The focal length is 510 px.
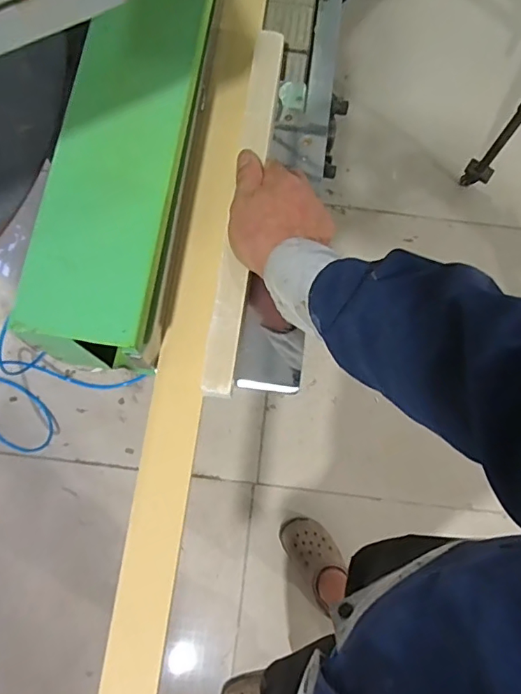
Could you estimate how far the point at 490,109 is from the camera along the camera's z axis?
1547mm

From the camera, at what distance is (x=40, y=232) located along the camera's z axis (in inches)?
15.62

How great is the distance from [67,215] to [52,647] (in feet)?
3.788

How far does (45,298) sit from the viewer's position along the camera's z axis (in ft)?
1.262

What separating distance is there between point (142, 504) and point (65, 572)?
37.64 inches

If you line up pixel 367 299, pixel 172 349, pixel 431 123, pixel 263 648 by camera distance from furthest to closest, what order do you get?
pixel 431 123
pixel 263 648
pixel 172 349
pixel 367 299

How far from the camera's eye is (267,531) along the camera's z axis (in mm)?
1252

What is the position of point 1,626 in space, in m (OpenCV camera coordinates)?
(-0.602, 0.649, 1.183)

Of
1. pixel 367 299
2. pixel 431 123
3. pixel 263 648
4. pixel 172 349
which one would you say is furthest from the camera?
pixel 431 123

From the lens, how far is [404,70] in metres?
1.631

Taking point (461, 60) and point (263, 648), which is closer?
point (263, 648)

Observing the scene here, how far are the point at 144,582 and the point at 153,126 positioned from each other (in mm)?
377

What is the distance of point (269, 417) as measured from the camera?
51.85 inches

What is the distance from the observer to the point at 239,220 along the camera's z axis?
1.433 feet

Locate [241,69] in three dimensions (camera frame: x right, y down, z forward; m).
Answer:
(-0.020, -0.297, 0.546)

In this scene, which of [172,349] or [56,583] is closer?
[172,349]

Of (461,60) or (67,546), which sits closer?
(67,546)

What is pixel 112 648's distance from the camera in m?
0.403

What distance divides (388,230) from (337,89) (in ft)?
1.711

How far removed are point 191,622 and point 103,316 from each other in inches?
41.62

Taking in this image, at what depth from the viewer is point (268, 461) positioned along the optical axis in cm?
130.8

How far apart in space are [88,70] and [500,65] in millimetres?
1566

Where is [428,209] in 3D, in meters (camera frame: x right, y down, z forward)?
(0.566, -0.465, 1.717)
